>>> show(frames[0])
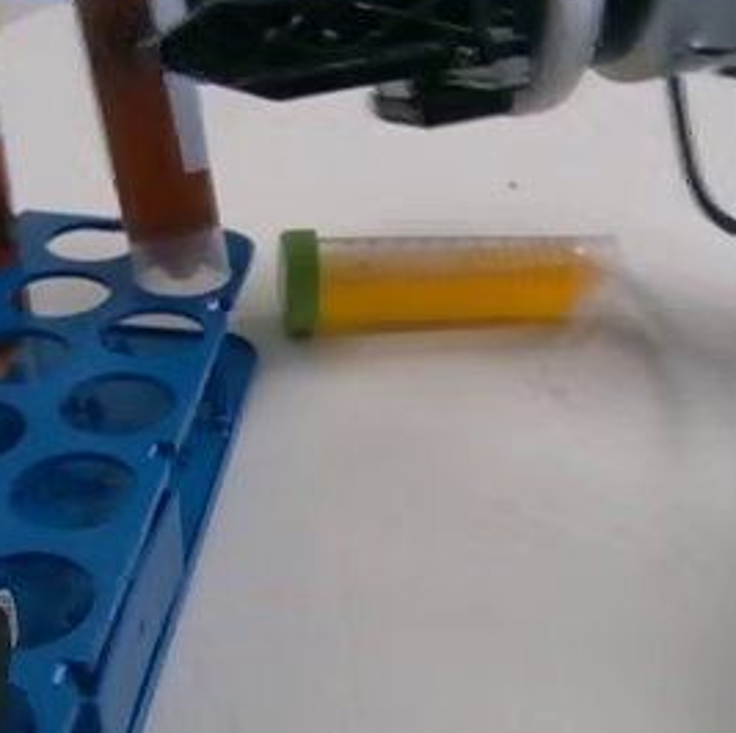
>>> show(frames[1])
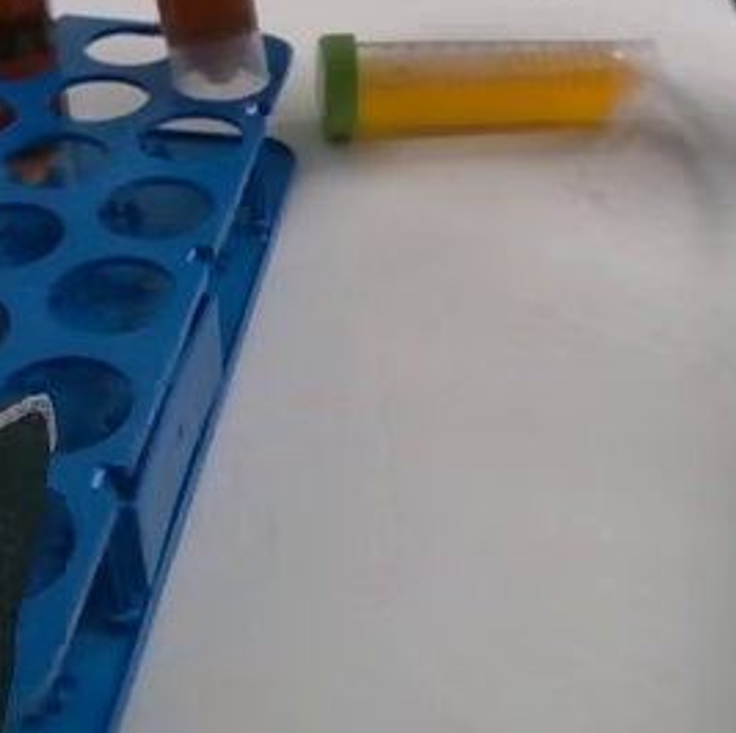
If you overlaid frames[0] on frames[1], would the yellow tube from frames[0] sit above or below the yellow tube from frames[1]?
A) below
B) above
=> A
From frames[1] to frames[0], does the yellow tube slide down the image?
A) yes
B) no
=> A
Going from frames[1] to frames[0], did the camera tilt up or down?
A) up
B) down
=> A
